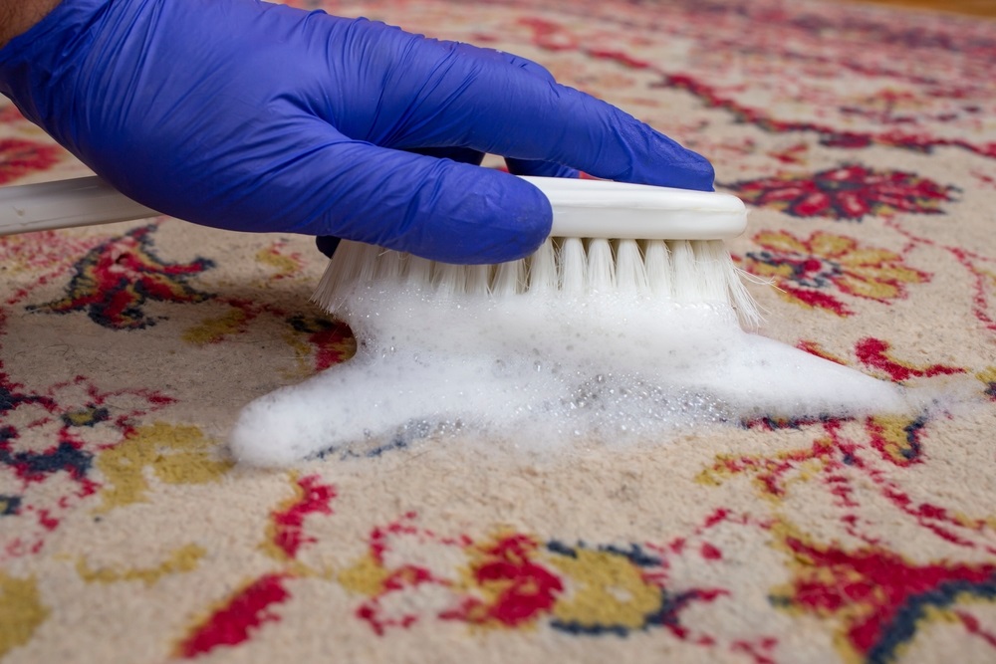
* **Euclidean the soap foam at (545, 374)–the white scrub brush at (583, 252):** 4.0 centimeters
* **depth of the soap foam:** 42.6 centimeters
* **lens-to-white scrub brush at (583, 252) distance:** 43.3 centimeters
* **distance to the point at (757, 189) minus distance to the point at (643, 454):** 21.0 centimeters
* **measured distance the point at (411, 416) to the point at (643, 454):** 6.8 centimeters
* **the point at (411, 416) depth:** 40.9 centimeters
* **spatial distance the point at (757, 189) to the point at (544, 208):** 22.3 centimeters
